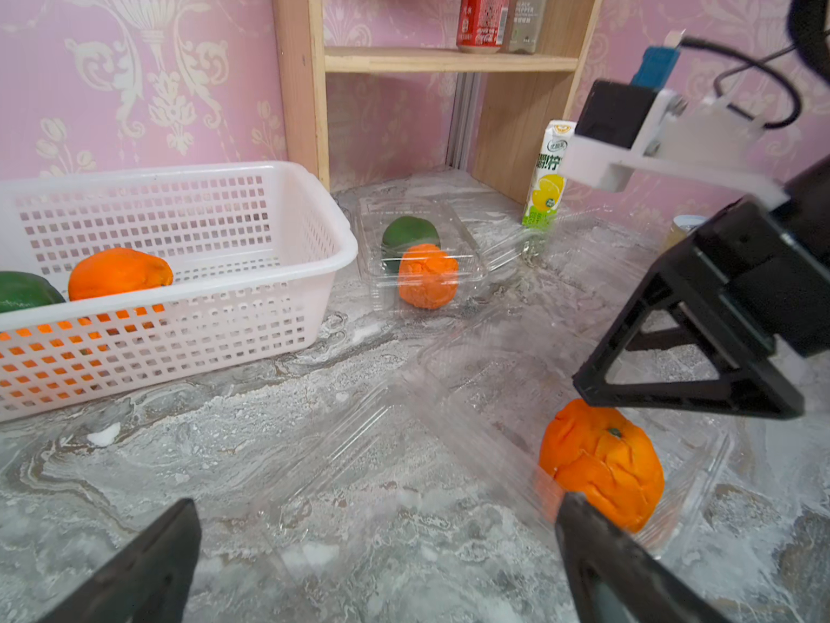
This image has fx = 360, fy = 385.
From the end effector fingertips to the white basket at (x=249, y=231) it is 435 millimeters.
From the end effector fingertips to the bright orange at (x=598, y=456) it is 164 millimeters.
From the end effector fingertips to the green fruit at (x=410, y=231) it is 367 millimeters.
